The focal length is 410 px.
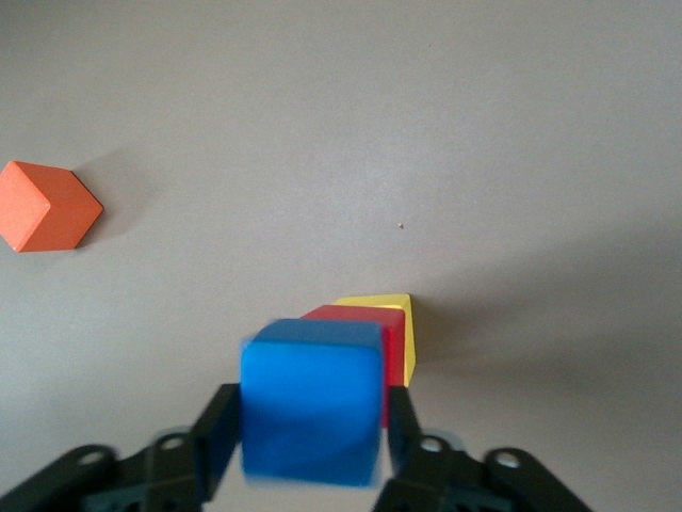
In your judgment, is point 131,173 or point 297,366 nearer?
point 297,366

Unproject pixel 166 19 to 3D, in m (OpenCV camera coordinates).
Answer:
(-0.139, -0.187, 0.320)

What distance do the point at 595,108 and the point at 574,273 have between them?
102 mm

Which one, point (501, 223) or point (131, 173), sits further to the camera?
point (131, 173)

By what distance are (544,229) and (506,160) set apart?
50mm

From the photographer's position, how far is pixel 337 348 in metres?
0.136

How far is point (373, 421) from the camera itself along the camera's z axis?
0.134 m

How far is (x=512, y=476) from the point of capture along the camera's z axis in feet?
0.325

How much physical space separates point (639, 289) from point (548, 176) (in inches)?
3.45

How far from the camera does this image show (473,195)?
27.0 cm

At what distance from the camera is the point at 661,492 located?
9.87 inches

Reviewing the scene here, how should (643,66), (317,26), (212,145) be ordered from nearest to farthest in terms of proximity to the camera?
(643,66) < (317,26) < (212,145)

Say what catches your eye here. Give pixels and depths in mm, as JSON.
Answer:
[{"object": "blue block", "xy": [311, 401], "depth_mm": 135}]

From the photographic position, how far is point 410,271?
28.3 centimetres

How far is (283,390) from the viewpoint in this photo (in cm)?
13.7

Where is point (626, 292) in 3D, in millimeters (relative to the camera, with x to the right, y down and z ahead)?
(173, 21, 250)

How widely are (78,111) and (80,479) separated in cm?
34.7

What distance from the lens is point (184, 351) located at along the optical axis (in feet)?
1.091
